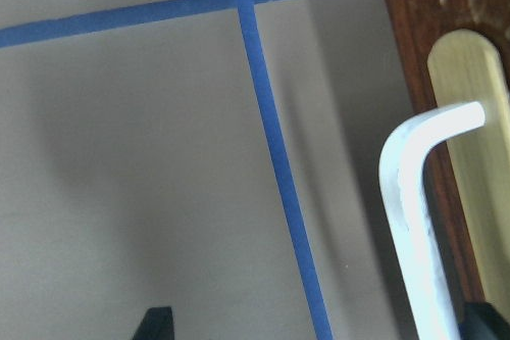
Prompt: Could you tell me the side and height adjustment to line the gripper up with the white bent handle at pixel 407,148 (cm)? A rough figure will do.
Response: 2 to the right and 6 up

